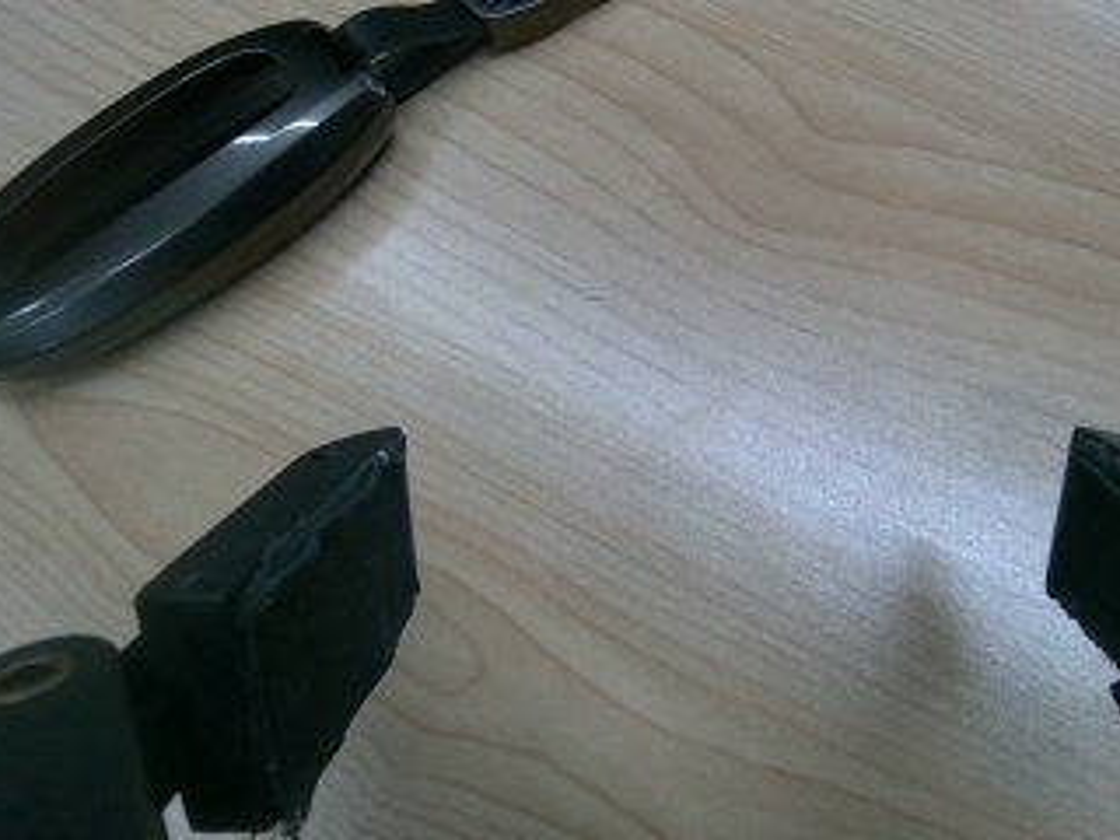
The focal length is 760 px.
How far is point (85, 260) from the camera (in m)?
0.132
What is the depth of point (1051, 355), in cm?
13.6
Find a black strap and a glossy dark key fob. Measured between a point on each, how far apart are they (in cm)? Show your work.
Black strap: pixel (404, 43), depth ≈ 15.1 cm
Glossy dark key fob: pixel (194, 176), depth ≈ 13.6 cm
Gap across the image ≈ 4.5 cm
Depth gap = 15.1 - 13.6 = 1.5 cm
Straight-line distance = √(gap across the image² + depth gap²) = √(4.5² + 1.5²) = 4.7 cm
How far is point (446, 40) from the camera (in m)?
0.154
